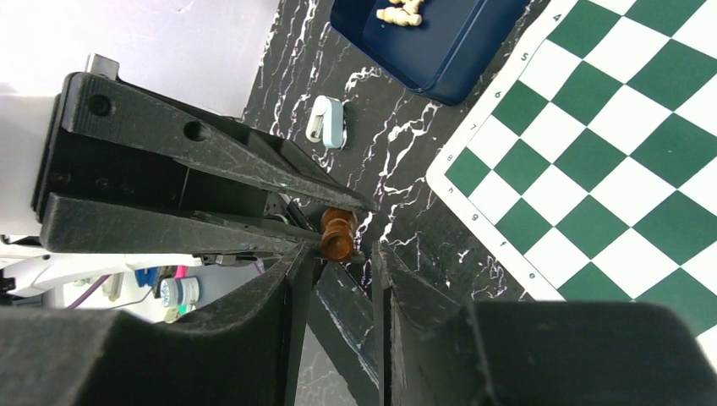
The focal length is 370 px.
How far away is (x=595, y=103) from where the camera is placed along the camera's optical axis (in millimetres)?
280

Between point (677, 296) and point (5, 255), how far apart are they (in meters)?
0.498

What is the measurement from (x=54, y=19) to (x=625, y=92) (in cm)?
68.8

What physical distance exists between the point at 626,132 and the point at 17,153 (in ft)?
1.155

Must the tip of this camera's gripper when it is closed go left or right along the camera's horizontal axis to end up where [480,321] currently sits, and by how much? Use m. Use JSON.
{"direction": "right", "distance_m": 0.019}

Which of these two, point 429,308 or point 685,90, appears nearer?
point 429,308

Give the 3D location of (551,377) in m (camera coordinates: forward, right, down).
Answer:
(0.030, 0.016, 0.014)

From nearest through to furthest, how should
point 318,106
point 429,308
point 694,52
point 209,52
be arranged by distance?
point 429,308
point 694,52
point 318,106
point 209,52

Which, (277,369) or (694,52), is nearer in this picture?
(277,369)

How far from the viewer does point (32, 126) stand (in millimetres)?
141

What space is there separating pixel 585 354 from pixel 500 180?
0.324m

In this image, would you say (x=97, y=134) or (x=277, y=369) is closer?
(x=277, y=369)

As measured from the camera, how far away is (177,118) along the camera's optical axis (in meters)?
0.145

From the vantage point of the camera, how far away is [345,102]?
48.9cm

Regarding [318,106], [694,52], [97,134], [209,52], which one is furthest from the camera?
[209,52]

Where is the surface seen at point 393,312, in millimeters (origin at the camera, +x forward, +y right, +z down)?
(79, 7, 23)

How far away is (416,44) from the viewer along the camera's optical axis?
402 mm

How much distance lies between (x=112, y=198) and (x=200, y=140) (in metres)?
0.046

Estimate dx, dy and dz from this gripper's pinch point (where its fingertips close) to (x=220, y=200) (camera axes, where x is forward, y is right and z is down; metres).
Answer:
(0.036, -0.063, -0.021)

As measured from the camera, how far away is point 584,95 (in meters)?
0.285

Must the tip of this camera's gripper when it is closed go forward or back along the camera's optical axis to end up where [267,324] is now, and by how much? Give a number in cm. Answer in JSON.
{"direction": "back", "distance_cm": 7.0}

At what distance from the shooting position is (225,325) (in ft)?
0.218

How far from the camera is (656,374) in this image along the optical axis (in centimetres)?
3.0

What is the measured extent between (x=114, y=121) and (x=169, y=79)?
0.585 meters

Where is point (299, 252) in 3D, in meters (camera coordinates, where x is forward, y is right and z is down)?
(0.130, -0.021, 0.016)

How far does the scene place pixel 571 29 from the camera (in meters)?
0.292

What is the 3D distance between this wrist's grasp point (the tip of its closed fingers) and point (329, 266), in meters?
0.374
